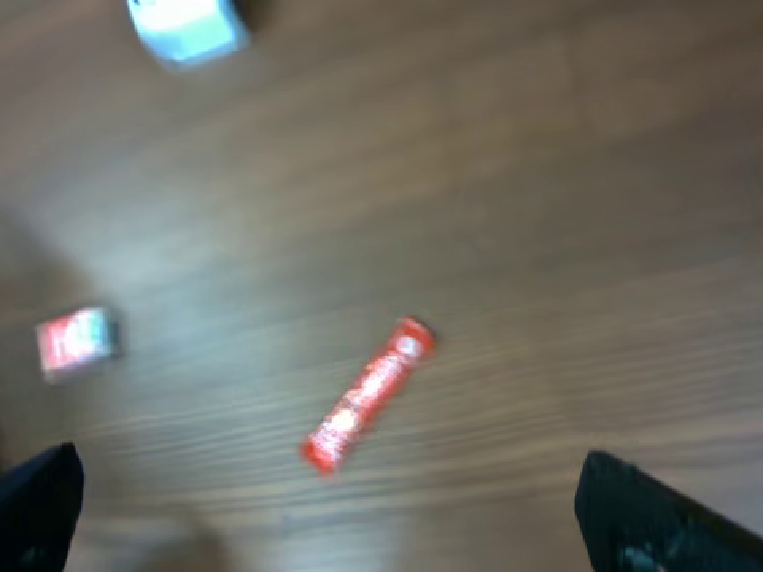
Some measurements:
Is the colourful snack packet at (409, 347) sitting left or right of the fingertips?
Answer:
right
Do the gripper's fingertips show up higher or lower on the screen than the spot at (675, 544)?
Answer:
higher
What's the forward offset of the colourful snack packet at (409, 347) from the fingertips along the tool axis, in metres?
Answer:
0.310
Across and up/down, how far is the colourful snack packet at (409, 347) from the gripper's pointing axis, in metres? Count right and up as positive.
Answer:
[0.067, -0.163]
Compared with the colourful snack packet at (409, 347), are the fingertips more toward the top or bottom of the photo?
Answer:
bottom
